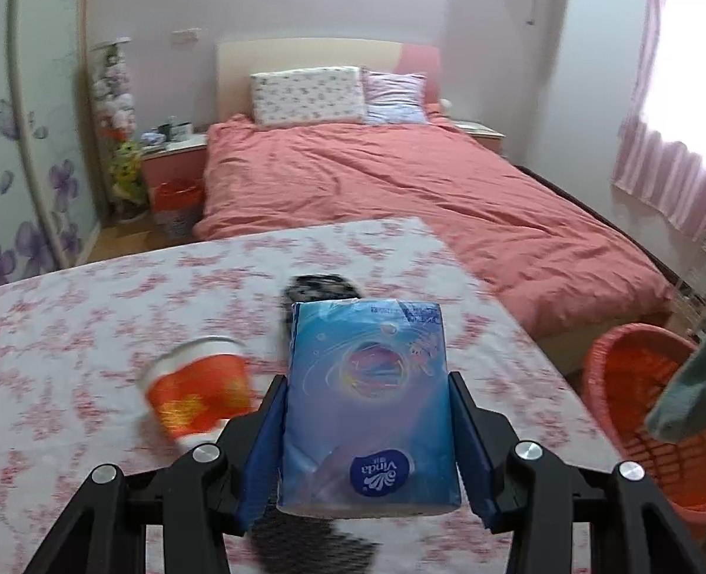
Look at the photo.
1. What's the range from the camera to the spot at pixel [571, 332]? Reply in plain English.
Its depth is about 0.82 m.
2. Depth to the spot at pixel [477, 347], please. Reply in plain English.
That's 0.32 m.
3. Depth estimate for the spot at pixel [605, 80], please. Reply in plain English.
Around 1.94 m.
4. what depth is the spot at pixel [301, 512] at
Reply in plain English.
Estimated at 0.09 m.
